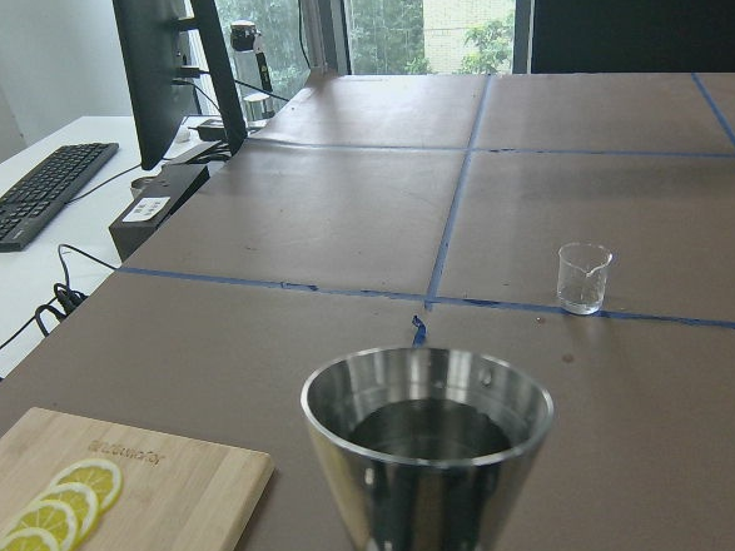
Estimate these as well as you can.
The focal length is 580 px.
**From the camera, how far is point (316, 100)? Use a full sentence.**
Relative to the camera, point (316, 100) sits at a depth of 121.8 cm.

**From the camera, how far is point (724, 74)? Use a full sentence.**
Relative to the camera, point (724, 74) sits at a depth of 113.7 cm.

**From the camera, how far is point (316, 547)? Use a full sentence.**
Relative to the camera, point (316, 547) sits at a depth of 41.1 cm.

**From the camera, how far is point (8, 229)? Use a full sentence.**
Relative to the camera, point (8, 229) sits at a depth of 103.5 cm.

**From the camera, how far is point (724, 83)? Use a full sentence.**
Relative to the camera, point (724, 83) sits at a depth of 109.7 cm.

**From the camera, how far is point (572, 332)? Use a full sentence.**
Relative to the camera, point (572, 332) sits at a depth of 57.2 cm.

